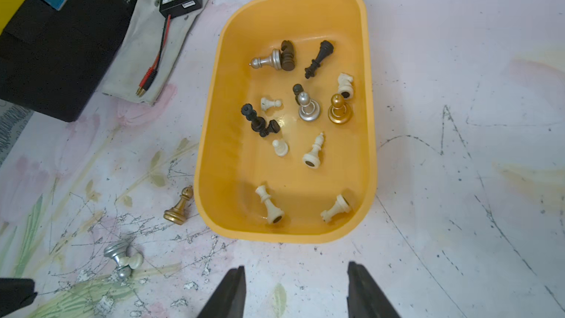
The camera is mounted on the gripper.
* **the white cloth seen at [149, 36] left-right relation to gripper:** Left.
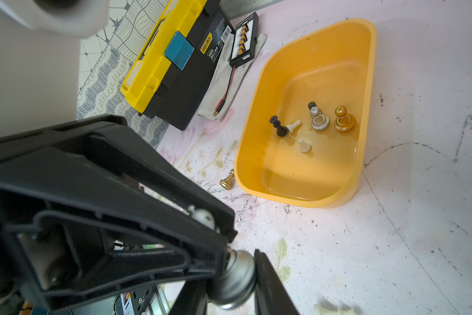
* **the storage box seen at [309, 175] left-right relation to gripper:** Right.
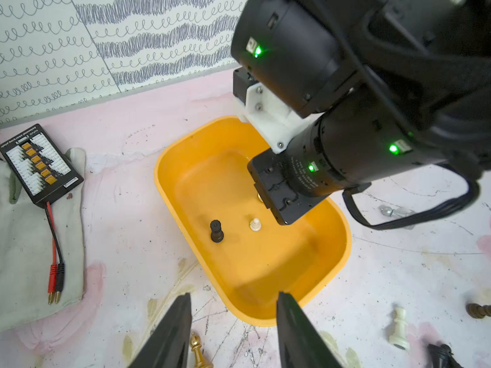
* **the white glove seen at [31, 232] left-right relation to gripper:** Left.
